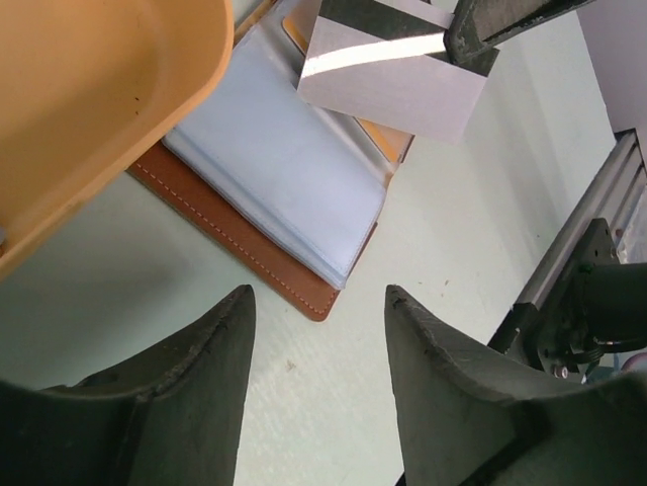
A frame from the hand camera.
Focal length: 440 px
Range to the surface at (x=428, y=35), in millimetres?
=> Around 189 millimetres
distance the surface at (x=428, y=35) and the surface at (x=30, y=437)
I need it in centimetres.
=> Around 19.8 centimetres
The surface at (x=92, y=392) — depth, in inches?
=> Around 2.5 inches
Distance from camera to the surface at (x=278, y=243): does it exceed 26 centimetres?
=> No
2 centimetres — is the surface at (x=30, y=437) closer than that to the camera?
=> No
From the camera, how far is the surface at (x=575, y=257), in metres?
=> Around 0.365 metres
